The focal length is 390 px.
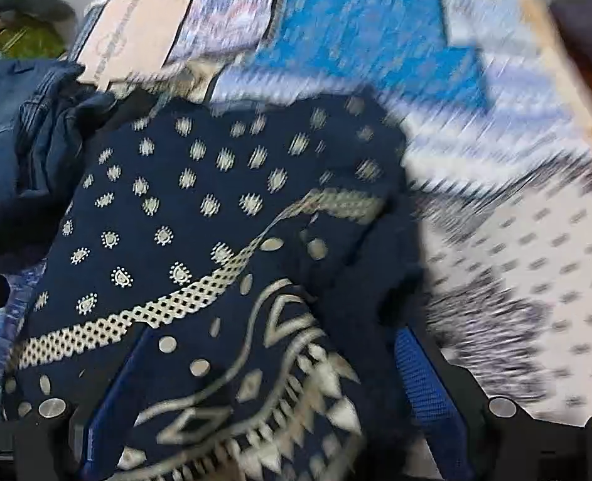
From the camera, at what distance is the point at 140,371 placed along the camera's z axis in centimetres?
9.3

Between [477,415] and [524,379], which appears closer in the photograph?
[477,415]

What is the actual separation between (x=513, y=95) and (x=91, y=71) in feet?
1.79

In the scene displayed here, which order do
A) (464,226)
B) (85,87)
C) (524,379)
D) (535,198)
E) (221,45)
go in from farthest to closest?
(221,45), (85,87), (464,226), (535,198), (524,379)

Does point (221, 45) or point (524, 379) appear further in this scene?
point (221, 45)

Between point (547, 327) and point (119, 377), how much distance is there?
17.5 cm

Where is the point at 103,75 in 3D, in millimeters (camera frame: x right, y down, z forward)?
(-274, -237, 468)

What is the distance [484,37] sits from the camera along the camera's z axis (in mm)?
360

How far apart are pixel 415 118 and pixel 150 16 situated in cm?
45.8

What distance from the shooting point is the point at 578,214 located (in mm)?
178

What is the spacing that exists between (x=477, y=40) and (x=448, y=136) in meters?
0.18

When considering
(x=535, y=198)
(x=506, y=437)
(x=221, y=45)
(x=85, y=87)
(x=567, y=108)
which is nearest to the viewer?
(x=506, y=437)

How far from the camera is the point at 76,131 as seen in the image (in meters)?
0.32

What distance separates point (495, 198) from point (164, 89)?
35.2 centimetres

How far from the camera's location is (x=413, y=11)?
400 mm

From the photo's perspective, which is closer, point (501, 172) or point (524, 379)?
point (524, 379)

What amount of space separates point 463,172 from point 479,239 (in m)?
0.08

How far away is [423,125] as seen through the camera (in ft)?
0.97

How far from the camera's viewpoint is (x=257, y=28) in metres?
0.43

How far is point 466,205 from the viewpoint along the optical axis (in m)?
0.25

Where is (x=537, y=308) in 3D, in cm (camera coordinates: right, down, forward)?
(11.7, 3.3, 15.8)

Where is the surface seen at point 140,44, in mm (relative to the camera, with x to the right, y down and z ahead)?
(-228, -292, 489)

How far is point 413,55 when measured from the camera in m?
0.37
